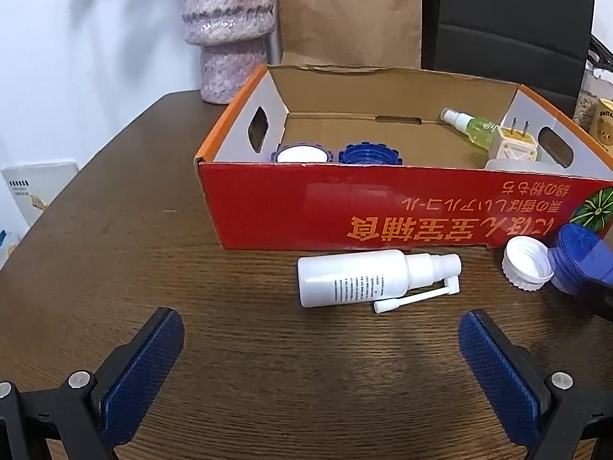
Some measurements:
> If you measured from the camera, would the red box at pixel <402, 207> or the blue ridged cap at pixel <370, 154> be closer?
It looks like the red box is nearer.
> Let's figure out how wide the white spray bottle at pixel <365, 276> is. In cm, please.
Around 3.4 centimeters, I'd say.
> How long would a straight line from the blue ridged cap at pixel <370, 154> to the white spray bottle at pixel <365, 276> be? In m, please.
I'd say 0.141 meters.
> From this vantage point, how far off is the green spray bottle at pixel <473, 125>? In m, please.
Depth: 0.328 meters.
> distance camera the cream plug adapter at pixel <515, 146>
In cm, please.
It's about 24.7 centimeters away.
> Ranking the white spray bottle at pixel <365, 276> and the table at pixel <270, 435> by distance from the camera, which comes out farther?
The white spray bottle, I'd say.
